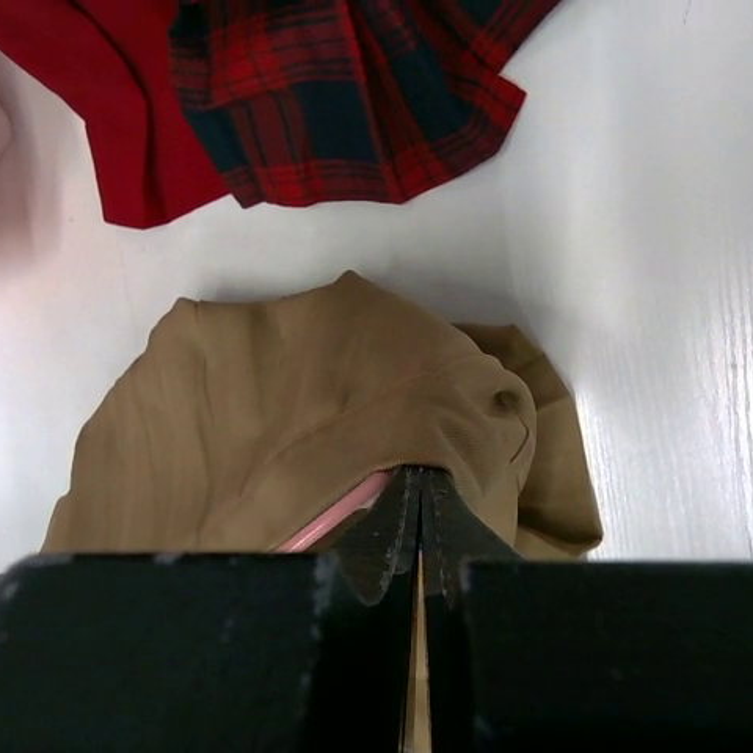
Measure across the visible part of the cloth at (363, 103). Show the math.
Physical span ≈ 18.5 cm
Edge pixels: (182, 103), (520, 103)
Span in pixels = 520 - 182 = 338 px
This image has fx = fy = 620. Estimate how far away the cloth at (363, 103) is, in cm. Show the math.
Depth = focal length × physical span / span in pixels = 620 × 18.5 / 338 = 33.9 cm
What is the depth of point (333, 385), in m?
0.345
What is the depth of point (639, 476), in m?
0.330
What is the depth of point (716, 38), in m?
0.292
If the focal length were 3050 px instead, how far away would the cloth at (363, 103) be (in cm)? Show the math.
Depth = focal length × physical span / span in pixels = 3050 × 18.5 / 338 = 166.9 cm
